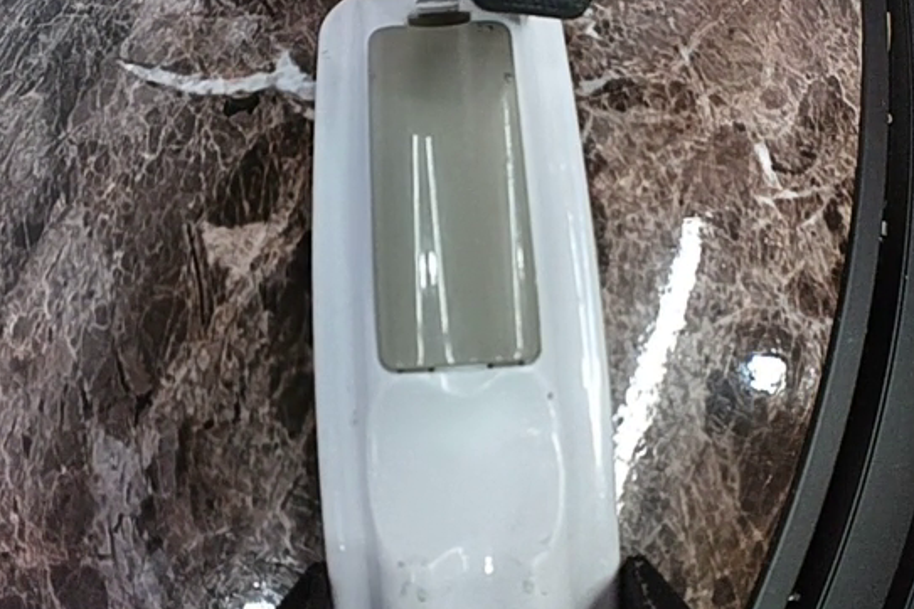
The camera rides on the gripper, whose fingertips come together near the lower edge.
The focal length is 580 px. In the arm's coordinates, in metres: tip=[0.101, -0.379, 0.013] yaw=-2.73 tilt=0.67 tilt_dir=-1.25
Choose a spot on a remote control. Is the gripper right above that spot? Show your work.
Remote control: at (450, 517)
Going straight down, the gripper lands at: (481, 589)
Gap right in the image ≈ -0.006 m
Gap up in the image ≈ 0.016 m
Image right, in the arm's axes = (cos(yaw), sin(yaw)) = (cos(-2.73), sin(-2.73)) = (-0.916, -0.400)
Image up, in the arm's axes = (-sin(yaw), cos(yaw)) = (0.400, -0.916)
Move = gap right * image right + gap up * image up = -0.006 * (-0.916, -0.400) + 0.016 * (0.400, -0.916) = (0.012, -0.012) m
Target = tip + move = (0.101, -0.379) + (0.012, -0.012) = (0.113, -0.391) m
Distance to move = sqrt(0.012^2 + (-0.012)^2) = 0.017 m
Lined up (within 0.02 m)? 0.017 < 0.02, so yes
